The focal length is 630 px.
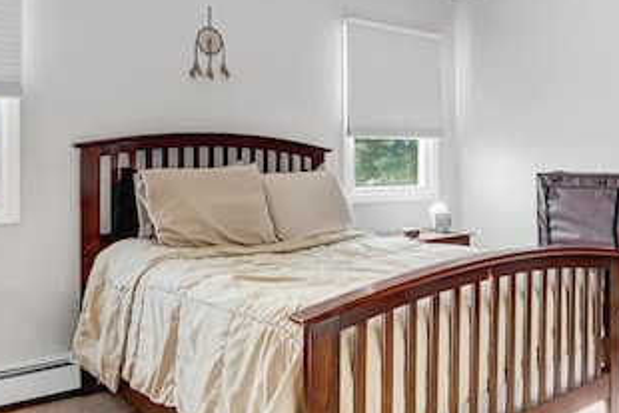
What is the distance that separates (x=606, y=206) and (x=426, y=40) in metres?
1.96

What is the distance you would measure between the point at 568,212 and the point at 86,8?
9.87 ft

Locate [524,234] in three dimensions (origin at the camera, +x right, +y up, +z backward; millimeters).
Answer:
(1617, -208, -4565)

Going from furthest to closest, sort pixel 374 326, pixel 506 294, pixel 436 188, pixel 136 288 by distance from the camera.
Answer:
pixel 436 188 → pixel 136 288 → pixel 506 294 → pixel 374 326

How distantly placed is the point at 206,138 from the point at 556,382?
92.1 inches

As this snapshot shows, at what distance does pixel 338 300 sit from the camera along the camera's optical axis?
1668mm

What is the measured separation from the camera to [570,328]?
2324 millimetres

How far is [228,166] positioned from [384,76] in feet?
4.94

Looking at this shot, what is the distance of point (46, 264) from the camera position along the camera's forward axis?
3369mm

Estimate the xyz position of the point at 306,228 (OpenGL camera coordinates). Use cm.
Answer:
(0, -11, -347)

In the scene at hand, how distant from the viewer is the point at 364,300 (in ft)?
5.48

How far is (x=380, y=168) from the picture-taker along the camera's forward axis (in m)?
4.76

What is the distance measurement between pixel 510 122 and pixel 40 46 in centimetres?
313

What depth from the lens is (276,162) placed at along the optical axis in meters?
4.07

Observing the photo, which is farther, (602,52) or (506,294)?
(602,52)

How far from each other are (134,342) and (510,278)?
60.0 inches

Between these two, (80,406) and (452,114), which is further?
(452,114)

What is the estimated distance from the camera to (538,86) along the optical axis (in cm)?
434

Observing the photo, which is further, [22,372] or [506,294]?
[22,372]

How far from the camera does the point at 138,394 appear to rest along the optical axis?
2.75 metres

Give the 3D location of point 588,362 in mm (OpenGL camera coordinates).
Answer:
(1095, -609, -2392)

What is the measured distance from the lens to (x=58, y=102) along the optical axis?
3334mm

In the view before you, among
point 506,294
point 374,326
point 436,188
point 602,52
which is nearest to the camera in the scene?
point 374,326
